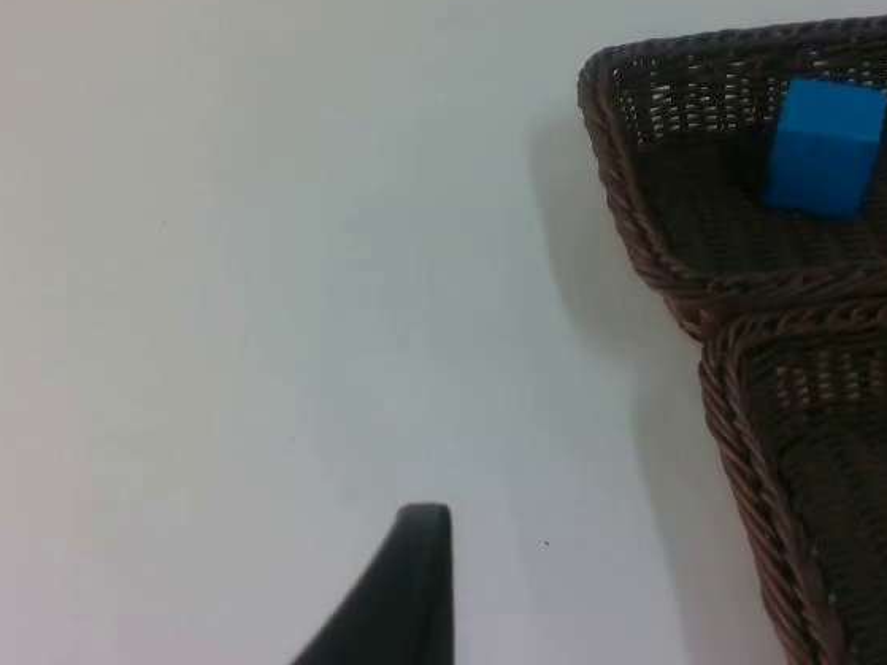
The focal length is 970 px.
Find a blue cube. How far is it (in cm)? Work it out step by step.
Pixel: (830, 121)
Edges: (813, 213), (837, 83)
Apparent span = sqrt((837 - 813)^2 + (213 - 83)^2) = 132 px
Physical span: about 6.8 cm
Depth = focal length * physical span / apparent span = 970 * 6.8 / 132 = 50.0 cm
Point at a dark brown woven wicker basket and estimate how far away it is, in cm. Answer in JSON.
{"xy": [679, 110], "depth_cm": 55.6}
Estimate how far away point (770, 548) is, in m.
0.357
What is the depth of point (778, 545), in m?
0.357
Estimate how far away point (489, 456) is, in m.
0.454
